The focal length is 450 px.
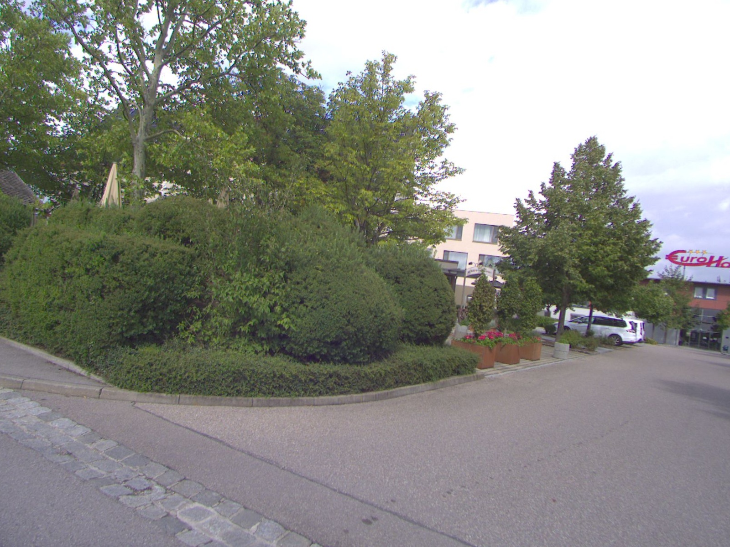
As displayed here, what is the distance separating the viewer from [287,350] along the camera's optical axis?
5892 millimetres

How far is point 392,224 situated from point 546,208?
9.49 m

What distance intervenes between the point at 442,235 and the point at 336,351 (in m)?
9.57

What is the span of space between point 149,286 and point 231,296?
88cm

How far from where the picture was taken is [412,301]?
25.4 feet

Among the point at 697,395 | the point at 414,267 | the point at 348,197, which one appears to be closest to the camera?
the point at 414,267

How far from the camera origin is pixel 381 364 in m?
6.36

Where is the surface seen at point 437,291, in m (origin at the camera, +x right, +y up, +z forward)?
(1.31, -0.31, 8.24)

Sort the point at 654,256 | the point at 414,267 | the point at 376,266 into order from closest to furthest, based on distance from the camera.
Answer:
1. the point at 376,266
2. the point at 414,267
3. the point at 654,256

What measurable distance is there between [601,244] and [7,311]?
19.3 meters

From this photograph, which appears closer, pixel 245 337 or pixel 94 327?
pixel 94 327

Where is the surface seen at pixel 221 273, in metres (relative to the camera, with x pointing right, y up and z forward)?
(-1.86, 0.00, 5.74)

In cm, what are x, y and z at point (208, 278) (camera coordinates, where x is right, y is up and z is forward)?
(-227, -7, 641)

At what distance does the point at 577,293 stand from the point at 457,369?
15.5 metres

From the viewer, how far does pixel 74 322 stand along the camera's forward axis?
4.83 m

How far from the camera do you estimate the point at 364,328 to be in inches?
228

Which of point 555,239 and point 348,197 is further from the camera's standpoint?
point 555,239

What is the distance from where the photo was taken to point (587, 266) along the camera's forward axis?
19.7 m

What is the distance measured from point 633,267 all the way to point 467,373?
16.5 metres

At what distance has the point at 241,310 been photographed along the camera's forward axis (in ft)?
17.1

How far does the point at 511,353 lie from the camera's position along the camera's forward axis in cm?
1186

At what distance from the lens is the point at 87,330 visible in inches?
187

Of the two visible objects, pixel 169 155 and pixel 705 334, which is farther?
pixel 705 334
